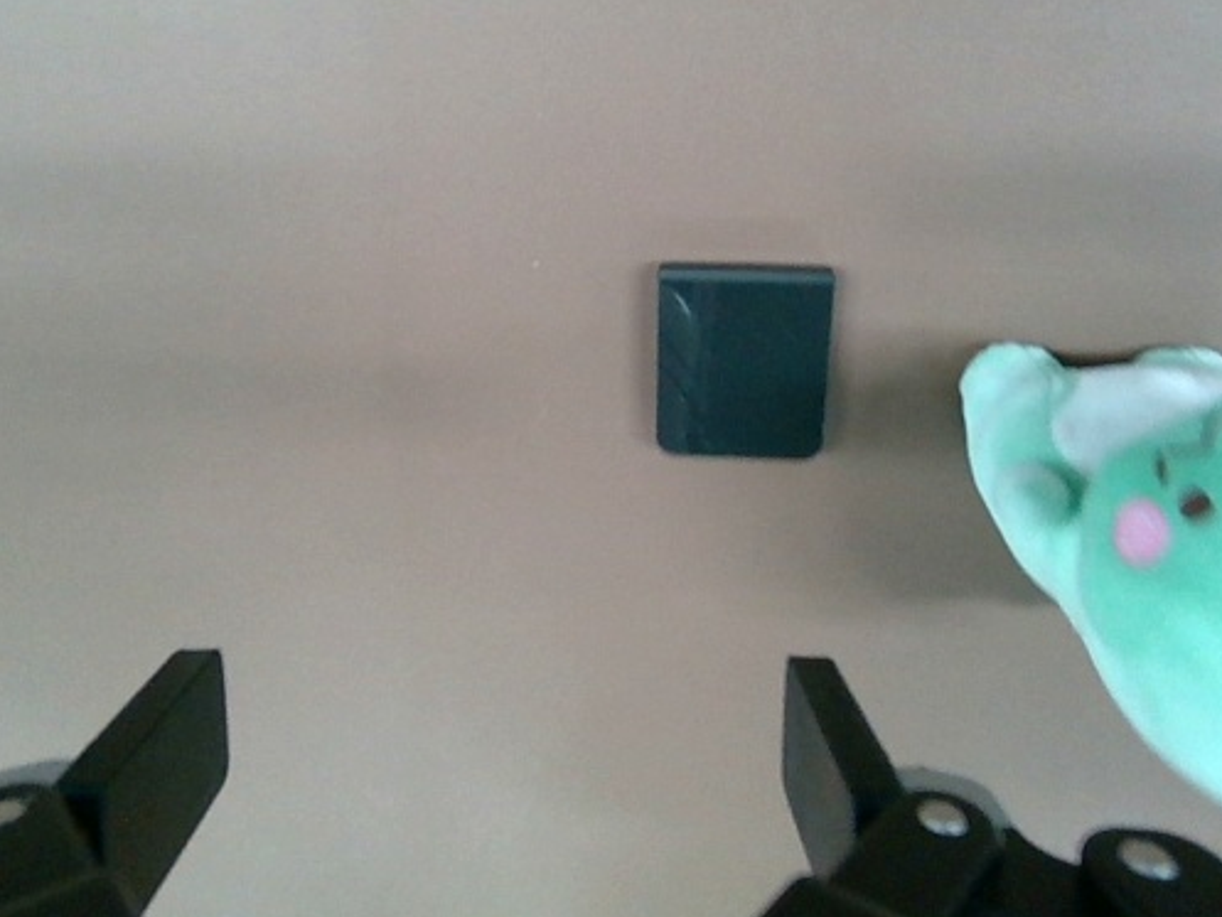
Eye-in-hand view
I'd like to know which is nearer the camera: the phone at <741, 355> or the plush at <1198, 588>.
The plush
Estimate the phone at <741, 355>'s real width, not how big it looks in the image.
Roughly 7.2cm
